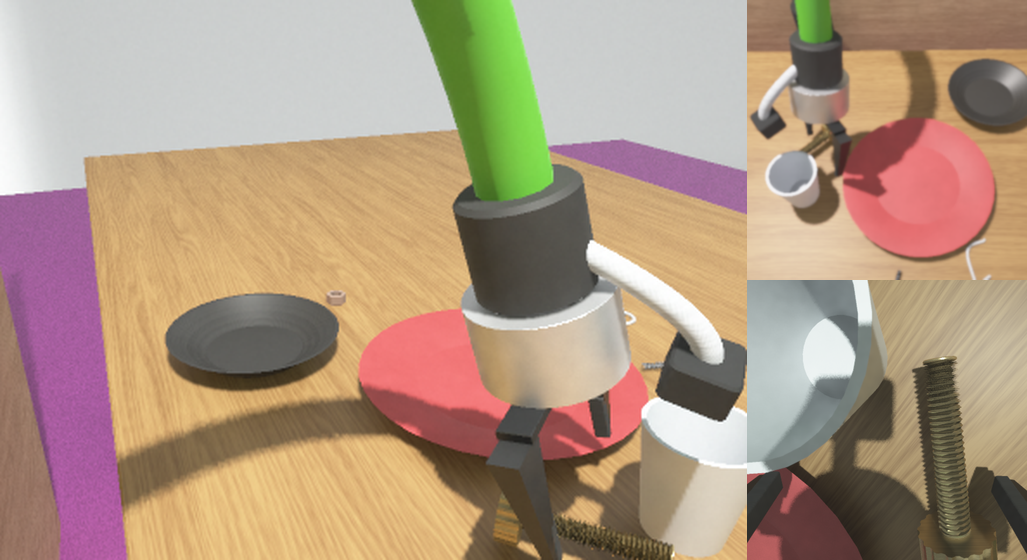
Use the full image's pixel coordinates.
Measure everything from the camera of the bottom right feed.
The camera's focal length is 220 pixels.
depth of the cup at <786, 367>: 0.116 m
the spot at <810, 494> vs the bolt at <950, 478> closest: The bolt at <950, 478>
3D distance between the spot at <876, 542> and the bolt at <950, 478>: 0.077 m
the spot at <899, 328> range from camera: 0.119 m
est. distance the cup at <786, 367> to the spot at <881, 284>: 0.066 m
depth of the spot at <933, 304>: 0.114 m
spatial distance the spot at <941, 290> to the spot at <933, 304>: 0.007 m
